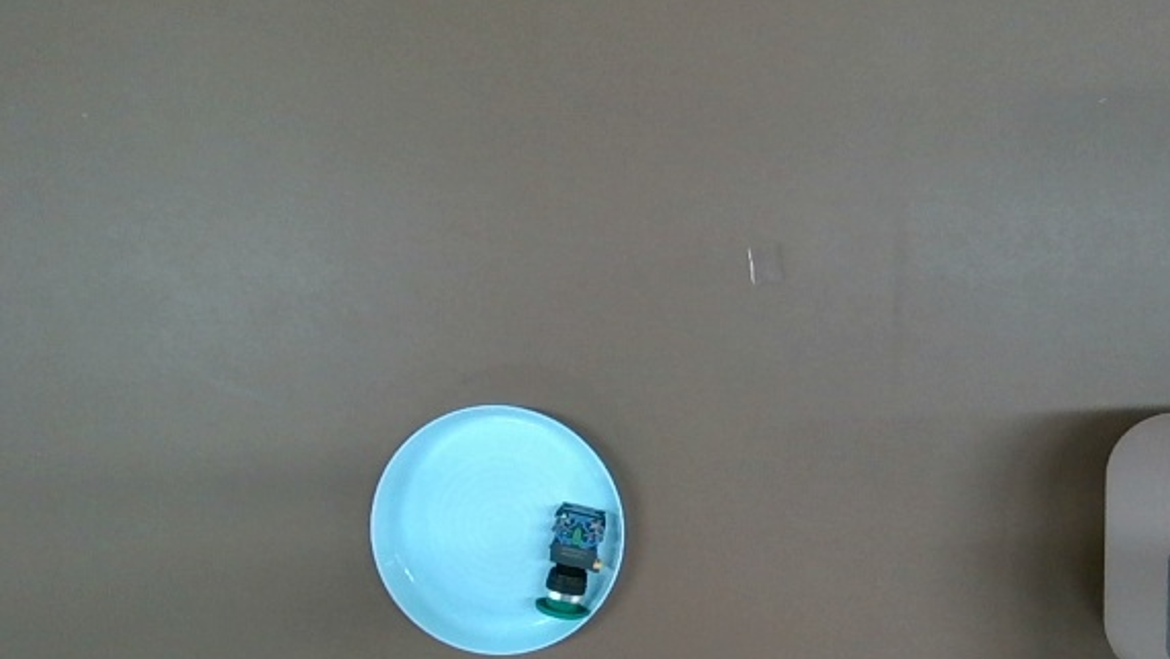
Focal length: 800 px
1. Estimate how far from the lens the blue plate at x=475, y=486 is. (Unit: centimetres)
58.7 cm
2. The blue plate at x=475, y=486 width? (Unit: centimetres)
18.3 cm
